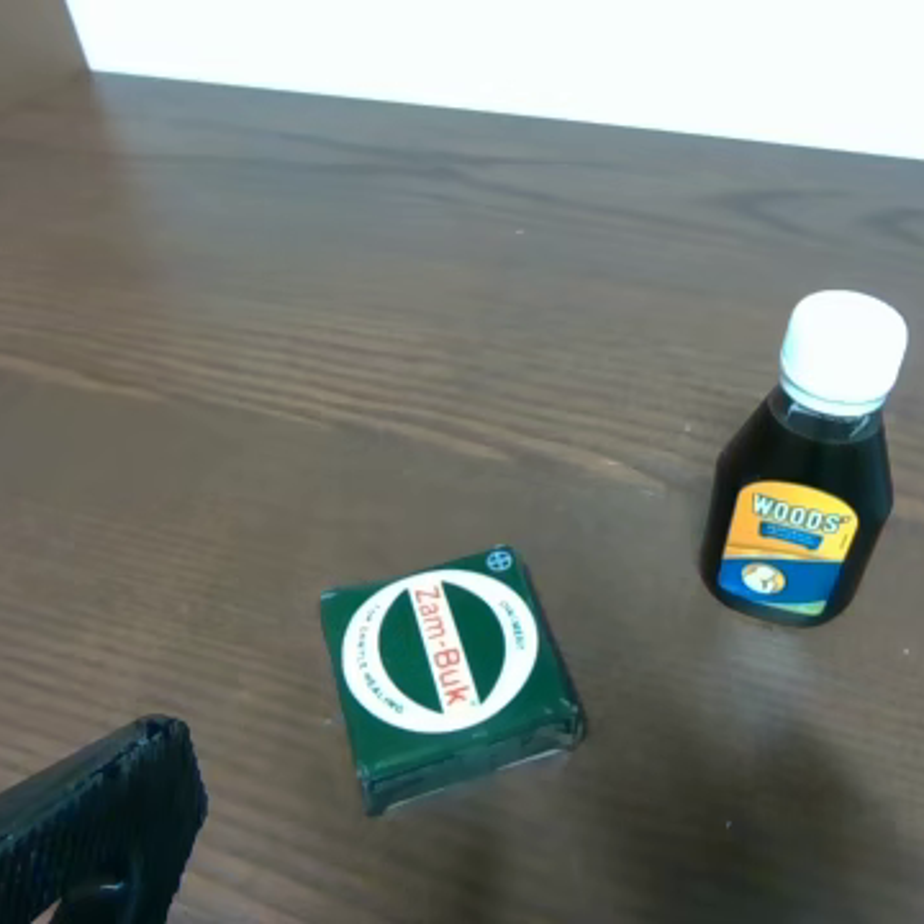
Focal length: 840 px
Judged by actual dimensions rather than image size, the smaller of the dark bottle and the white cap at pixel (850, 334) is the white cap.
In this shot, the vertical image direction of the dark bottle with respect to the white cap at pixel (850, 334) is down.
